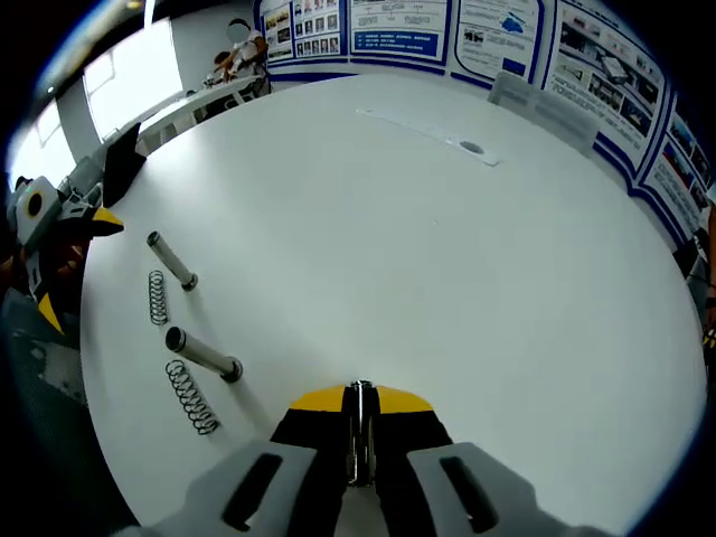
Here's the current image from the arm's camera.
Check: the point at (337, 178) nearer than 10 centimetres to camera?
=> No.
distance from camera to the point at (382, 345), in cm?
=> 14 centimetres.
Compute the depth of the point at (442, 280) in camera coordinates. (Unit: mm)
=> 162 millimetres.
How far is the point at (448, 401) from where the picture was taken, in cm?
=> 12 centimetres.
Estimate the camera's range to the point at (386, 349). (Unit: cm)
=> 13 centimetres.
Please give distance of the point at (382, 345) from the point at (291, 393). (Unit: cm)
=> 6 centimetres.
